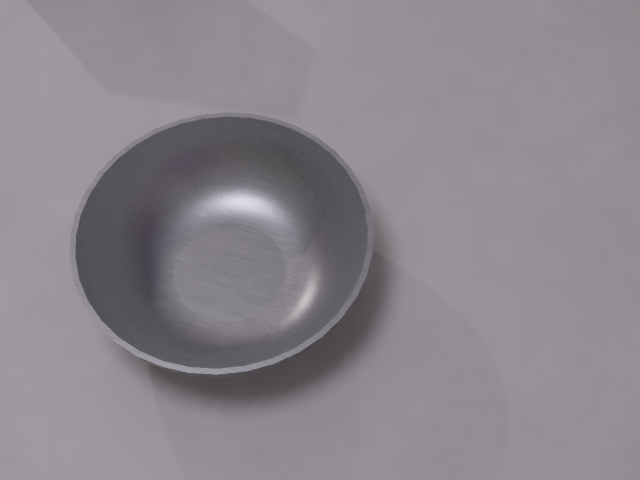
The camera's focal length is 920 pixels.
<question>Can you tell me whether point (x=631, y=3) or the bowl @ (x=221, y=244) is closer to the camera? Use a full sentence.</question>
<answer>Of the two, point (x=631, y=3) and the bowl @ (x=221, y=244), the one nearest the camera is the bowl @ (x=221, y=244).</answer>
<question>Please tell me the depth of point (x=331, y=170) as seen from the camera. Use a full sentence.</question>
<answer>Point (x=331, y=170) sits 0.517 meters from the camera.</answer>
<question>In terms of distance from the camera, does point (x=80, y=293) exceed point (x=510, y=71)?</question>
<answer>nope</answer>
